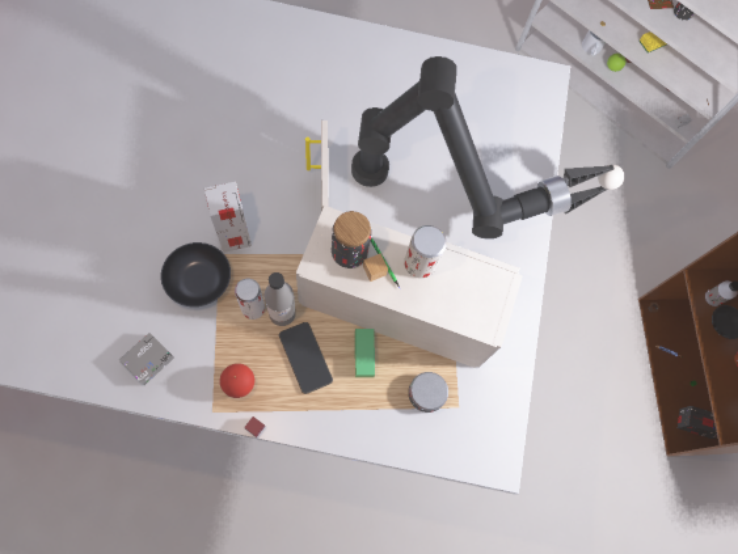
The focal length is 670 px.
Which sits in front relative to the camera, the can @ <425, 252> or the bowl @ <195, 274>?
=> Comparing the can @ <425, 252> and the bowl @ <195, 274>, the smaller distance from the camera belongs to the can.
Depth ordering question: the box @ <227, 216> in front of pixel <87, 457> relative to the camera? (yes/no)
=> Yes
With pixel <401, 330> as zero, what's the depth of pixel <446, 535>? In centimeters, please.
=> The front-to-back separation from pixel <401, 330> back to pixel <446, 535> is 67 cm.
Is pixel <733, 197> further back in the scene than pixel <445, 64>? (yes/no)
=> Yes
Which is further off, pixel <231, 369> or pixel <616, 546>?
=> When pixel <231, 369> and pixel <616, 546> are compared by camera distance, the farther is pixel <616, 546>.
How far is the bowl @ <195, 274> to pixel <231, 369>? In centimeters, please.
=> The estimated distance from pixel <231, 369> to the bowl @ <195, 274> is 26 cm.
